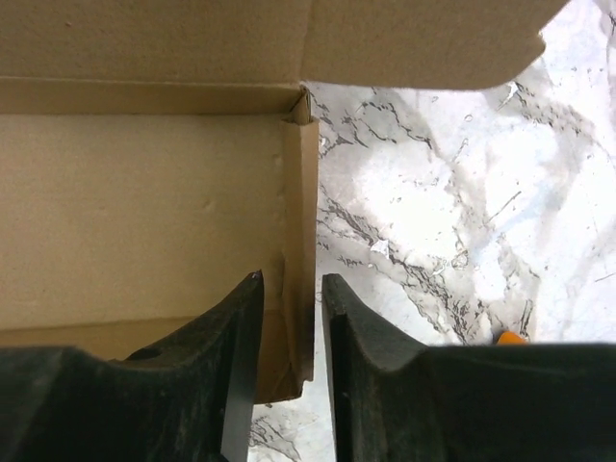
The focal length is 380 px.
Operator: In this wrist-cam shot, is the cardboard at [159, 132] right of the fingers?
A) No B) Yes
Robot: A) No
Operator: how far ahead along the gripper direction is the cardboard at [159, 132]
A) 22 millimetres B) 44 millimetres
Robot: B) 44 millimetres
